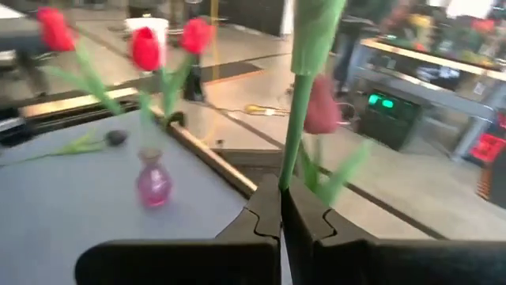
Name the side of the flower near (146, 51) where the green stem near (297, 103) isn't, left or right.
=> Left.
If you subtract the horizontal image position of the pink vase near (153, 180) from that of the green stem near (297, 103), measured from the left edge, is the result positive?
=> Yes.
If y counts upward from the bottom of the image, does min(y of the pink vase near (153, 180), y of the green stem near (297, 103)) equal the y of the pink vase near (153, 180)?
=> Yes.
